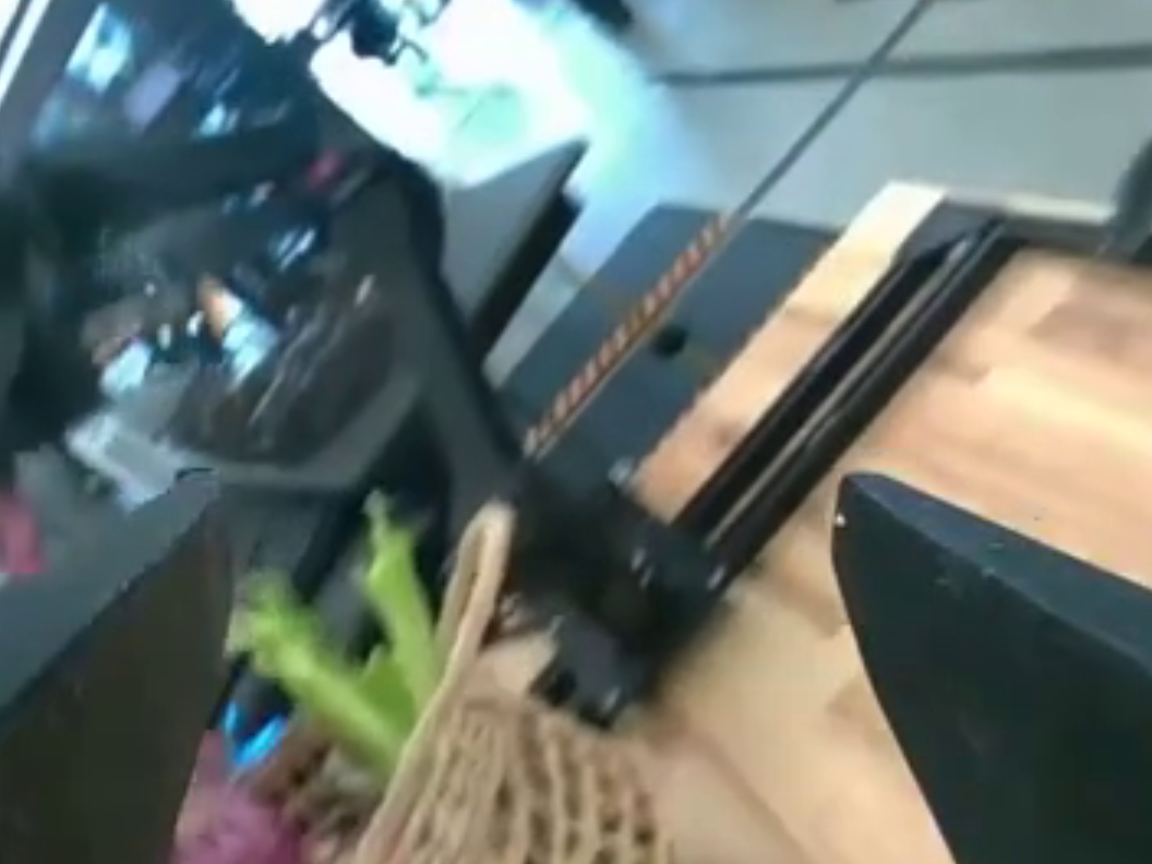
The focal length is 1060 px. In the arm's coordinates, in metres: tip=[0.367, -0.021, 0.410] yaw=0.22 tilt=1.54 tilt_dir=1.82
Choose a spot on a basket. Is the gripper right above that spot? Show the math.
Basket: pixel (512, 829)
Spot straight below the gripper: below the picture
Gap right in the picture ≈ -0.219 m
Gap up in the picture ≈ 0.248 m
Picture right, in the arm's axes = (cos(yaw), sin(yaw)) = (cos(0.22), sin(0.22)) = (0.976, 0.218)
Picture up, in the arm's axes = (-sin(yaw), cos(yaw)) = (-0.218, 0.976)
Move = gap right · picture right + gap up · picture up = -0.219 · (0.976, 0.218) + 0.248 · (-0.218, 0.976) = (-0.268, 0.194) m
Target = tip + move = (0.367, -0.021) + (-0.268, 0.194) = (0.099, 0.173) m
Distance to move = √((-0.268)² + 0.194²) = 0.331 m
Lined up (within 0.02 m)? 0.331 ≥ 0.02, so no
